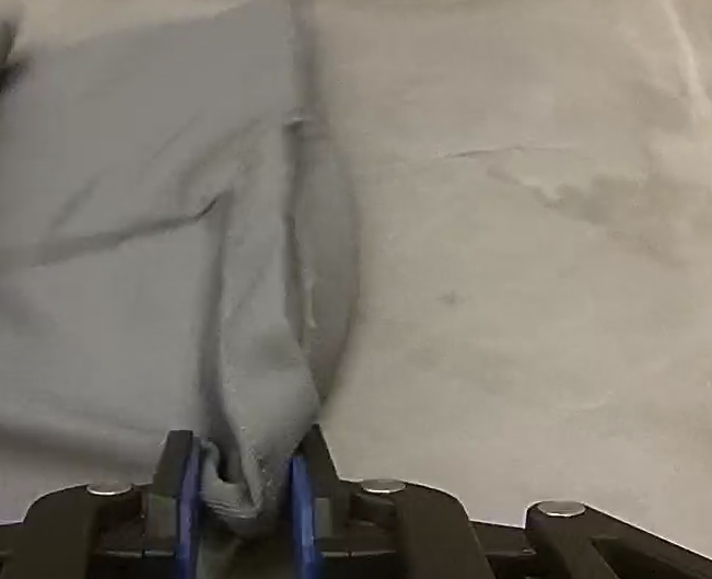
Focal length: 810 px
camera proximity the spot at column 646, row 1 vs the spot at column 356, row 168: The spot at column 356, row 168
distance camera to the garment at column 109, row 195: 20.9 centimetres
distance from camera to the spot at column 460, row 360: 19.6 centimetres
